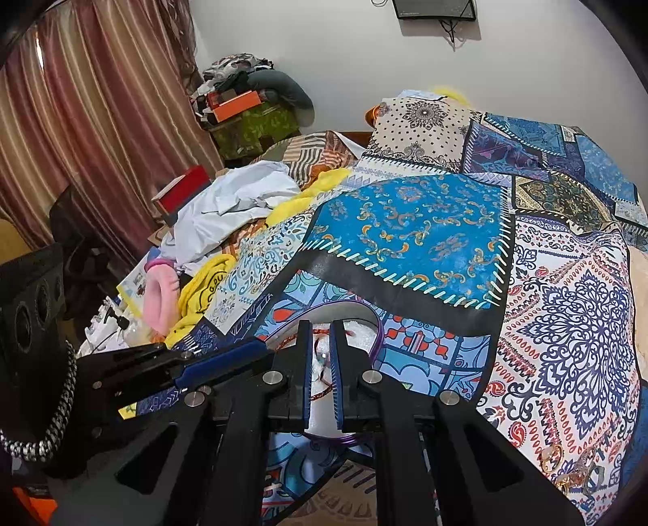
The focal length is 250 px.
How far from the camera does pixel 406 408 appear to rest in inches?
2.46

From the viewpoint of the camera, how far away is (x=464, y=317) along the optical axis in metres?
0.178

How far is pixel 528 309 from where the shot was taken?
0.482 ft

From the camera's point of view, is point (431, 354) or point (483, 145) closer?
point (431, 354)

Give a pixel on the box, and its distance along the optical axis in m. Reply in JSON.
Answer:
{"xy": [377, 328], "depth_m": 0.164}

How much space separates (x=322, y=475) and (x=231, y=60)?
186.9cm

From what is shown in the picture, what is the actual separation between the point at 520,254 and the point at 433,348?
139 mm

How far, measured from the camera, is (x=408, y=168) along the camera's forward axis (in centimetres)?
46.3

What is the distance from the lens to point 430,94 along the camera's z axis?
1.750ft

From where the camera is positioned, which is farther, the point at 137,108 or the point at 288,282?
the point at 137,108

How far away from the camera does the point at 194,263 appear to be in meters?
0.612

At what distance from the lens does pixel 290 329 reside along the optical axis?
18.8 centimetres

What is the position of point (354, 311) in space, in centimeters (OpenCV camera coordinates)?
(2.8, 3.1, 17.8)

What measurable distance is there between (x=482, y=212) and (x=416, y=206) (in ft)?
0.273

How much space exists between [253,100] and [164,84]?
73.7 cm

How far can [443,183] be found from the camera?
0.308 metres

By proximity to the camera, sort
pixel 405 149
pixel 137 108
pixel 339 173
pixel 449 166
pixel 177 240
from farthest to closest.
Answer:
pixel 137 108 > pixel 177 240 > pixel 339 173 > pixel 405 149 > pixel 449 166

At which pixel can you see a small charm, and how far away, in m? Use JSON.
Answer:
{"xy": [320, 364], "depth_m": 0.165}

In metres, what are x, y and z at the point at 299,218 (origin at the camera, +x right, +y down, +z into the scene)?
(-0.020, -0.062, 0.309)
